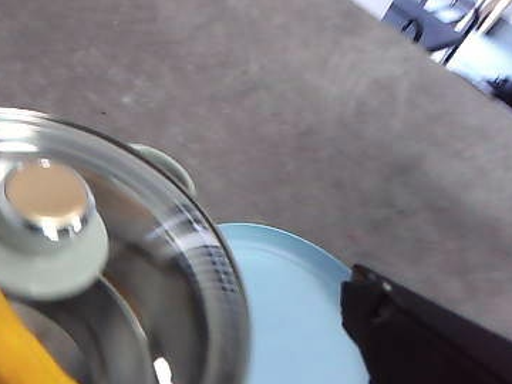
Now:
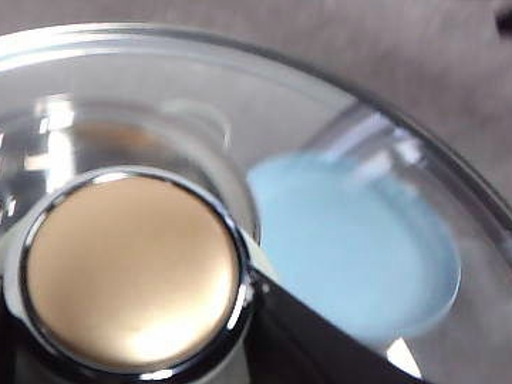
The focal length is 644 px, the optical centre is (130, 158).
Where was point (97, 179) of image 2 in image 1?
moved
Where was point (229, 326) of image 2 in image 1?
moved
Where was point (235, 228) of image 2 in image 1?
moved
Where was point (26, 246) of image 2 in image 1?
moved
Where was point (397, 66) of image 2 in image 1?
[319, 143]
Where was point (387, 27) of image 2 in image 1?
[308, 103]
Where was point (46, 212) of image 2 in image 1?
moved
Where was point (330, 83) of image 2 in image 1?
moved
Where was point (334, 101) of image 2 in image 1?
moved
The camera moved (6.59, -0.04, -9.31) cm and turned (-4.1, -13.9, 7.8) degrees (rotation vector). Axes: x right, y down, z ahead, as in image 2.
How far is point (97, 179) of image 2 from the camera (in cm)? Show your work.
In image 1: it moved, so can't triangulate
Depth ~ 11.4 cm
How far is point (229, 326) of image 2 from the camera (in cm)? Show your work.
In image 1: it moved, so can't triangulate
Depth ~ 9.7 cm
